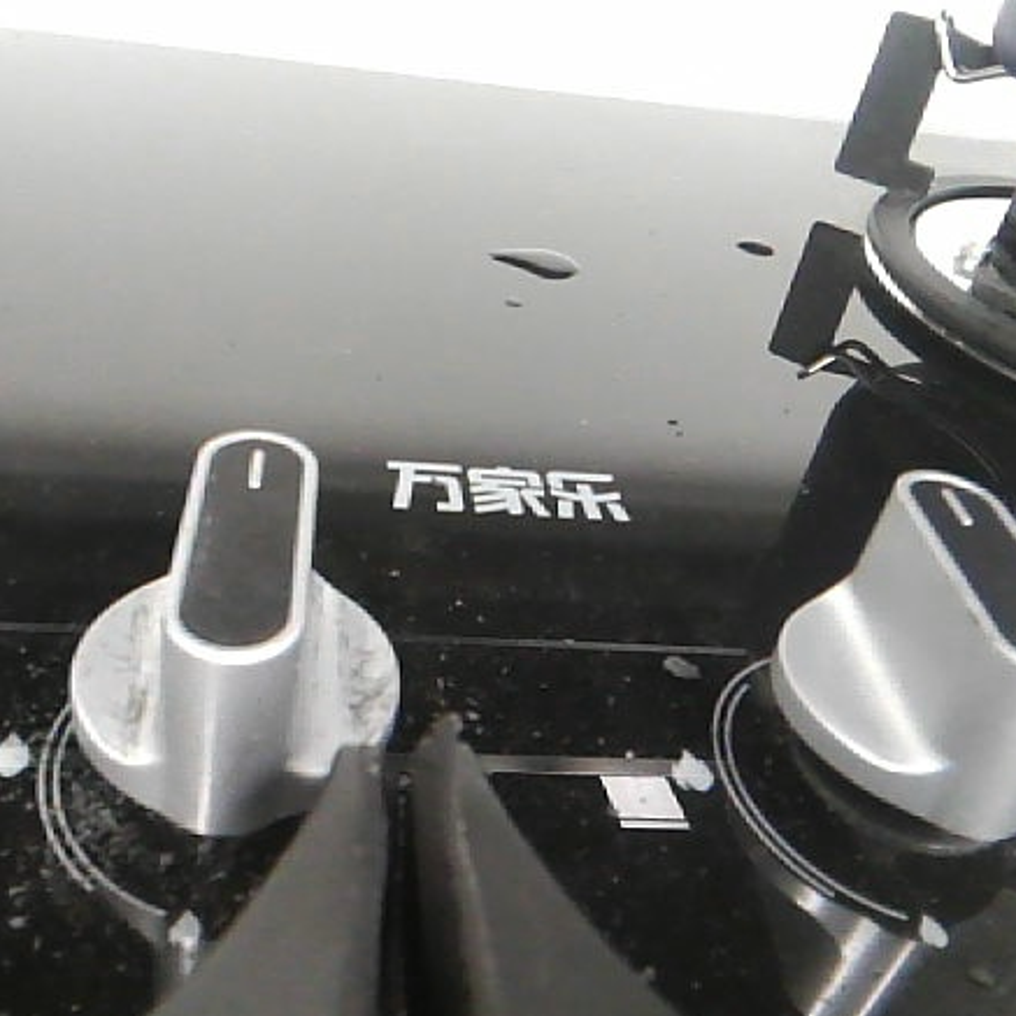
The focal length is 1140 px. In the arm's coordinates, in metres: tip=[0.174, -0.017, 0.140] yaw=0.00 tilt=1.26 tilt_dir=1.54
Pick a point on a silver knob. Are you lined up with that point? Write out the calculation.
Silver knob: pixel (240, 642)
Where the gripper would land if lowered straight down: (362, 1000)
Error right in the picture ≈ -0.019 m
Error up in the picture ≈ 0.017 m
Picture right, in the arm's axes = (cos(yaw), sin(yaw)) = (cos(0.00), sin(0.00)) = (1.000, 0.000)
Picture up, in the arm's axes = (-sin(yaw), cos(yaw)) = (0.000, 1.000)
Move = error right × picture right + error up × picture up = -0.019 × (1.000, 0.000) + 0.017 × (0.000, 1.000) = (-0.019, 0.017) m
Goal = tip + move = (0.174, -0.017) + (-0.019, 0.017) = (0.155, 0.000) m
Length of the move = √((-0.019)² + 0.017²) = 0.025 m
Lined up (within 0.02 m)? 0.025 ≥ 0.02, so no
